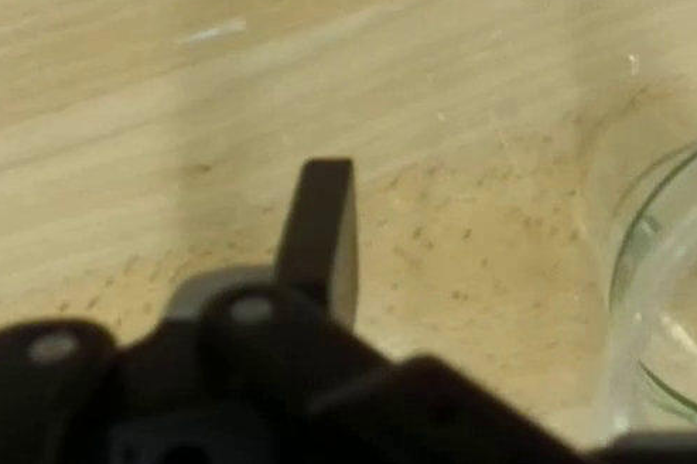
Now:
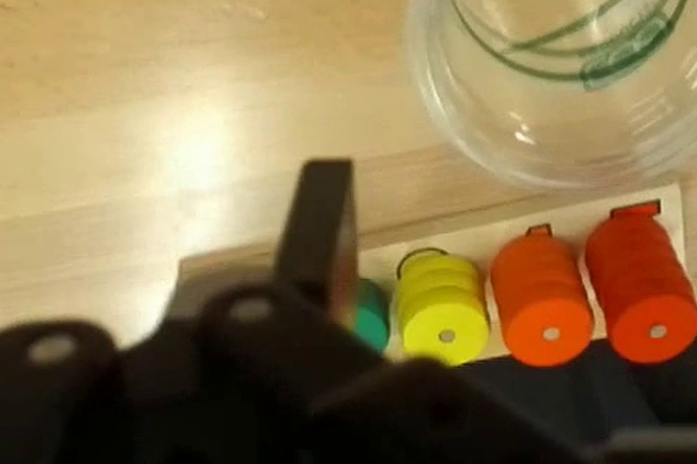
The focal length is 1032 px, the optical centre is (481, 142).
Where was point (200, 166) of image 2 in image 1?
out of view
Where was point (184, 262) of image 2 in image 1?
out of view
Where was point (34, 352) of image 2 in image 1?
on the gripper
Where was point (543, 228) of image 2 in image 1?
out of view
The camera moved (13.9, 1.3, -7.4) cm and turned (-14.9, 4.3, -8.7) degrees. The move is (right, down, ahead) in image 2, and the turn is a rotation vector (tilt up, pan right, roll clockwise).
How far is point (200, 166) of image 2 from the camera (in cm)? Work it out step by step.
In image 1: out of view, so can't triangulate
Estimated depth ≈ 41.1 cm
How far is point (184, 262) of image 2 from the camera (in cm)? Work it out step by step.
In image 1: out of view, so can't triangulate
Estimated depth ≈ 43.7 cm
